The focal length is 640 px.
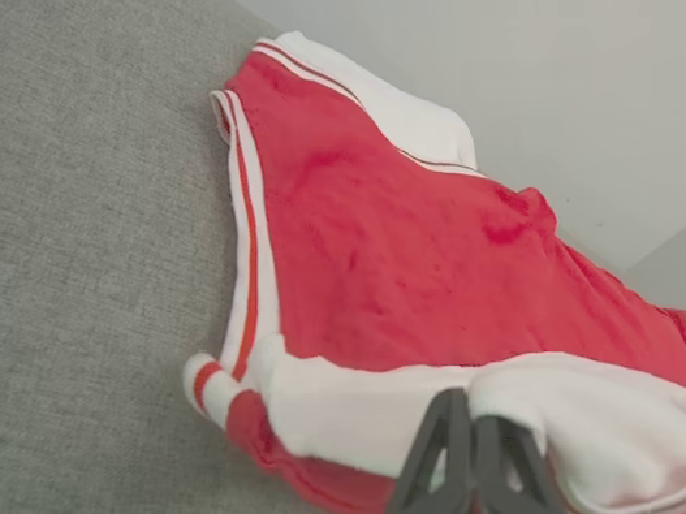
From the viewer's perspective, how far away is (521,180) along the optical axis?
72.5 cm

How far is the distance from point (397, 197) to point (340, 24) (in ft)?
1.077

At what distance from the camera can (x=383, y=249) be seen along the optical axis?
28.4 centimetres

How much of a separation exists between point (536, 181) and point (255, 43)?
0.468m

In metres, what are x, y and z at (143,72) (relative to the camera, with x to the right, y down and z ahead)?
(-0.077, -0.074, 0.282)

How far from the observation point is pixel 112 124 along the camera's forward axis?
0.826ft

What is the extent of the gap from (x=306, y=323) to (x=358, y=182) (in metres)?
0.094

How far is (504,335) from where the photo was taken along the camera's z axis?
1.004ft

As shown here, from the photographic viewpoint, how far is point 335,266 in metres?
0.264

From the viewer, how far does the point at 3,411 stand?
17.1cm

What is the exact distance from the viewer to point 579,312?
0.386 metres

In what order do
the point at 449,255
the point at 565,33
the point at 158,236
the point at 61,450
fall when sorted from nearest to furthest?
the point at 61,450, the point at 158,236, the point at 449,255, the point at 565,33

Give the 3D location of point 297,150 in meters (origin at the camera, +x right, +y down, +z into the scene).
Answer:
(-0.018, -0.047, 0.292)

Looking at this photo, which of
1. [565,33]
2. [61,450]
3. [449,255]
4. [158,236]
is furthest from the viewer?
[565,33]

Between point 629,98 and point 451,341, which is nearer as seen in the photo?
point 451,341

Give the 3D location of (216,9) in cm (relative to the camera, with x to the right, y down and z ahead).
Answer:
(-6.4, -13.0, 36.6)

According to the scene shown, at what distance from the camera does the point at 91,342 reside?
0.194m

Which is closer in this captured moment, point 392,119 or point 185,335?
point 185,335

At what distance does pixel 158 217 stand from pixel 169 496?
96mm

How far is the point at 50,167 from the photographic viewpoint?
0.736 ft

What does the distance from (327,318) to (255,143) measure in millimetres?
81

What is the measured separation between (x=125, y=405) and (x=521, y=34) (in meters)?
0.533

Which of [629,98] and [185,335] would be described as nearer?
[185,335]
